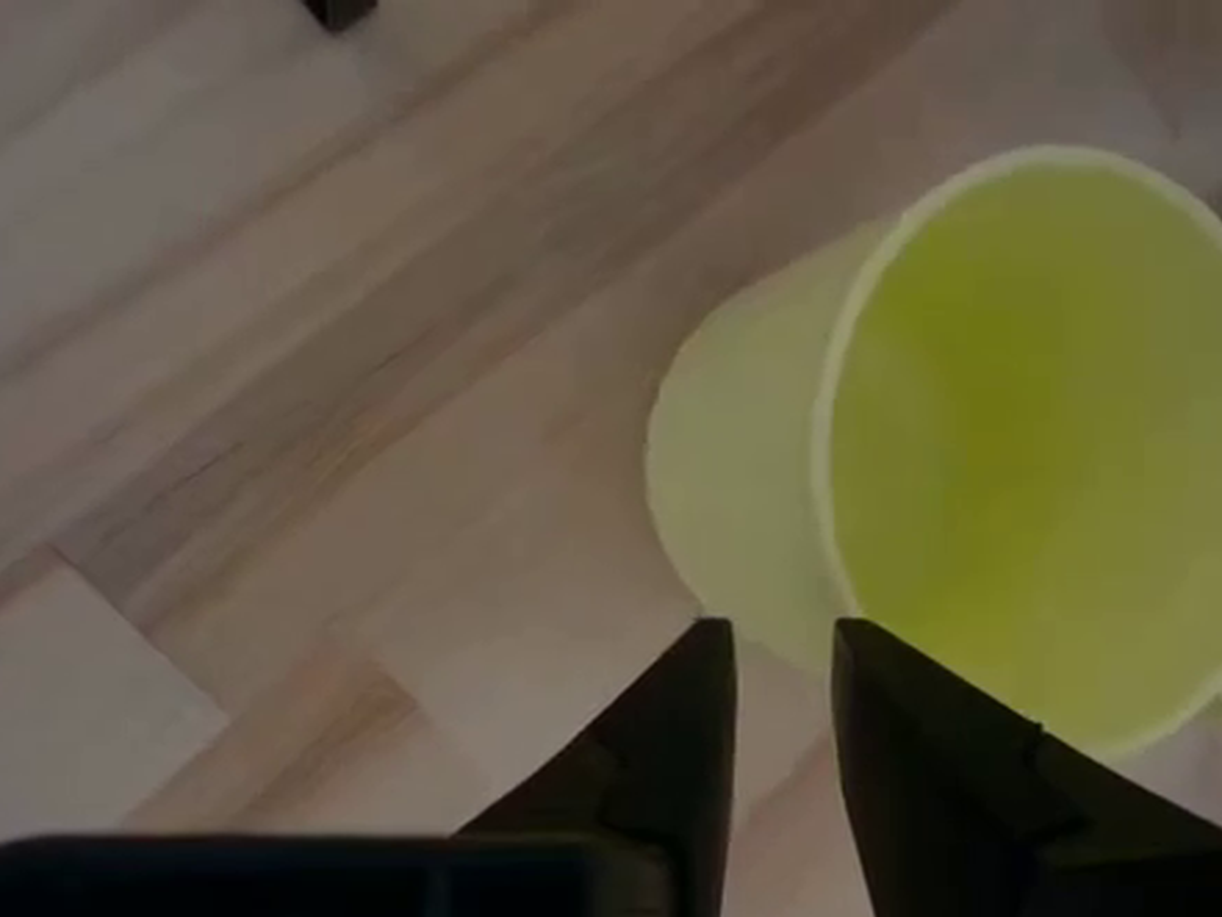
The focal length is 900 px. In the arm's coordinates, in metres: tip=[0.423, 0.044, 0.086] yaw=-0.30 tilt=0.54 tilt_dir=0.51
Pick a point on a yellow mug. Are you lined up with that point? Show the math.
Yellow mug: at (973, 447)
Spot straight below the gripper: (600, 611)
Offset right in the image: about 0.073 m
Offset up in the image: about 0.034 m
Image right, in the arm's axes = (cos(yaw), sin(yaw)) = (cos(-0.30), sin(-0.30)) = (0.955, -0.296)
Image up, in the arm's axes = (-sin(yaw), cos(yaw)) = (0.296, 0.955)
Move = offset right * image right + offset up * image up = 0.073 * (0.955, -0.296) + 0.034 * (0.296, 0.955) = (0.080, 0.011) m
New position = tip + move = (0.423, 0.044) + (0.080, 0.011) = (0.503, 0.055) m
Length of the move = sqrt(0.080^2 + 0.011^2) = 0.081 m
Lined up (within 0.02 m)? 0.081 >= 0.02, so no
